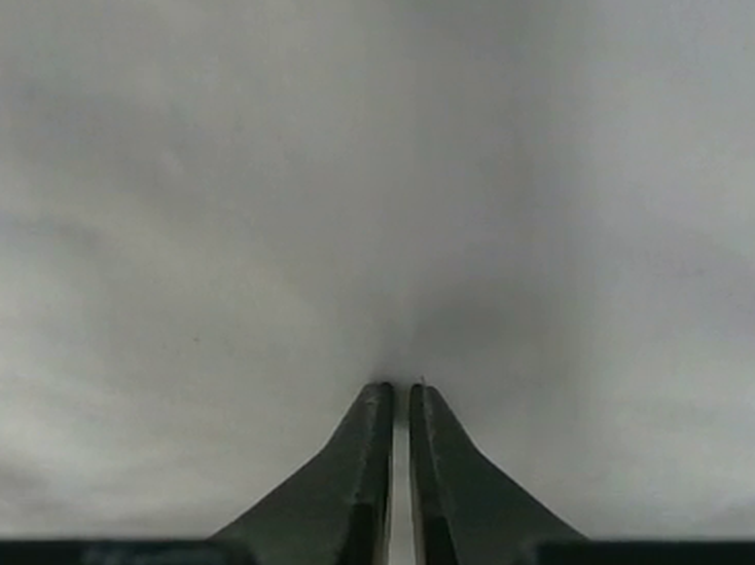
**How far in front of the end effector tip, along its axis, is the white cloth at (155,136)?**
26 millimeters

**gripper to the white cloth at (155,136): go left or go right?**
left

